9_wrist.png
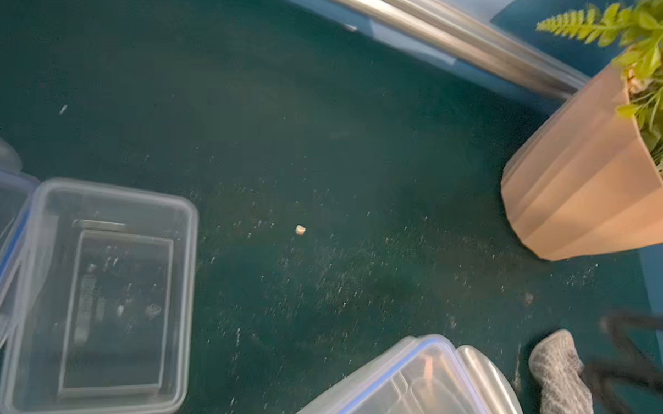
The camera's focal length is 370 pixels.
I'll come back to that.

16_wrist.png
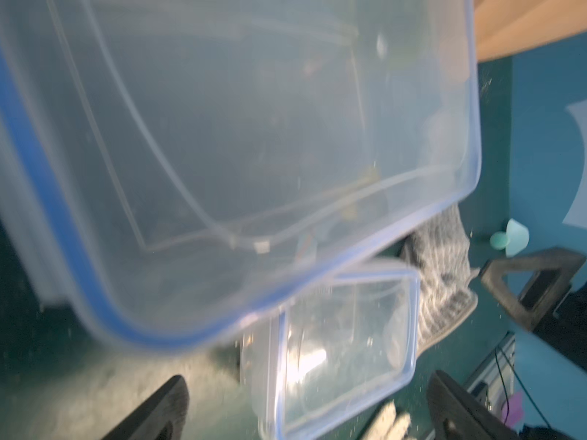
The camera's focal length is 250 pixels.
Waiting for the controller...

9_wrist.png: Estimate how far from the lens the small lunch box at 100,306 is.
27.8 centimeters.
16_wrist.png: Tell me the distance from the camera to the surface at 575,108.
44.5 centimeters.
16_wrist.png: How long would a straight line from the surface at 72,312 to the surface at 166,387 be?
6.7 centimeters.
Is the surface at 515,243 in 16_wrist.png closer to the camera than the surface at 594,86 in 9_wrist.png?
Nope.
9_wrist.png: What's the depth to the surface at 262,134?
36.8 centimeters.
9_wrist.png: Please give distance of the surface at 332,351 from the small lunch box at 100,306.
17.0 centimeters.
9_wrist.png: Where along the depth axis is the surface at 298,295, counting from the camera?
32.5 centimeters.
